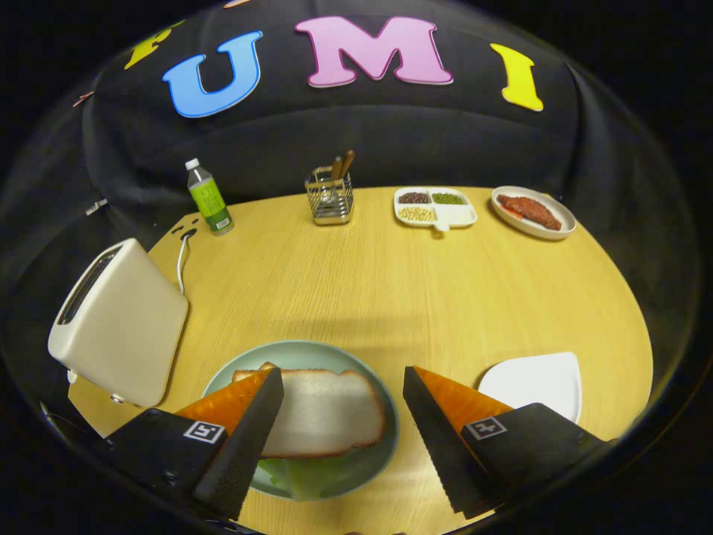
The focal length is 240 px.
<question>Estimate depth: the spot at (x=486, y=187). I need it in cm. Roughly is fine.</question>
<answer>62 cm</answer>
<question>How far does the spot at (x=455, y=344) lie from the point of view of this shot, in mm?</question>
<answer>245 mm</answer>
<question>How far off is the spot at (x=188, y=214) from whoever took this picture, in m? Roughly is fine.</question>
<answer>0.72 m</answer>
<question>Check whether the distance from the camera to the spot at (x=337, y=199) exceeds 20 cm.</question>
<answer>Yes</answer>
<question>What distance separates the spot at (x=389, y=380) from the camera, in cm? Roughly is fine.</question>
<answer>22 cm</answer>
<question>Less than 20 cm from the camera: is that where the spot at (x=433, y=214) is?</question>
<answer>No</answer>
